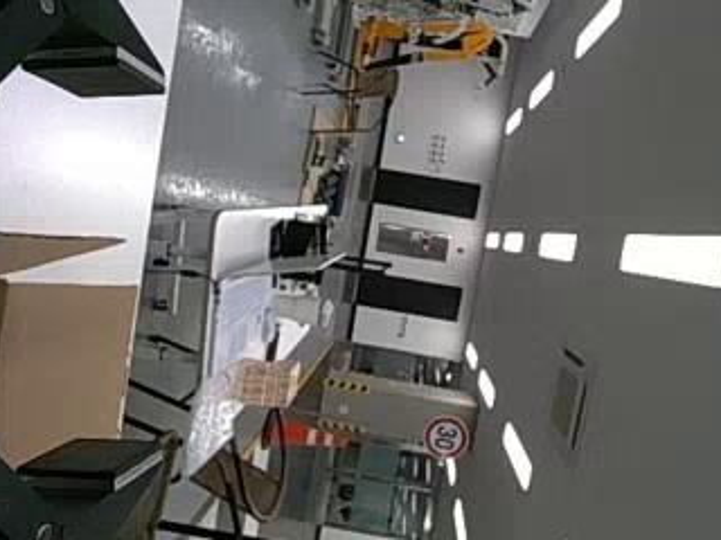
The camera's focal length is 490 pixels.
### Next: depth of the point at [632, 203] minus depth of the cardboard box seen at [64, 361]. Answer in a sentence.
The point at [632, 203] sits 3.29 m further back.

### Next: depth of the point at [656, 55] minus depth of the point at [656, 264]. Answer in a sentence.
The point at [656, 55] sits 0.59 m further back.

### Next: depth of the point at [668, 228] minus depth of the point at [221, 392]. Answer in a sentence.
The point at [668, 228] sits 1.77 m further back.

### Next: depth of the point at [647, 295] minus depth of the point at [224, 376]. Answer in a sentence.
The point at [647, 295] sits 1.88 m further back.

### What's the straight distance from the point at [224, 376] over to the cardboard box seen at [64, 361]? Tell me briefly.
Estimated: 0.96 m.

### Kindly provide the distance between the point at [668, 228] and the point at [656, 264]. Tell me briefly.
Approximately 0.25 m.

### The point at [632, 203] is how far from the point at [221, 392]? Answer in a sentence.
That's roughly 3.49 m.

